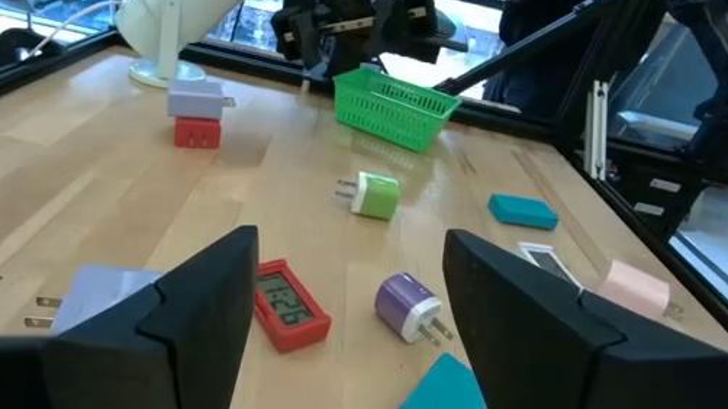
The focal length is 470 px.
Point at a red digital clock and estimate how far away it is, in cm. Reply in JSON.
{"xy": [293, 319], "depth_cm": 28.8}
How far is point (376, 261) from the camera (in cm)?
37.9
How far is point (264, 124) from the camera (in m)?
0.580
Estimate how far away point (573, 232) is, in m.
0.496
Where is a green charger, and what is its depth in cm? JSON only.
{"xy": [374, 199], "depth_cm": 42.6}
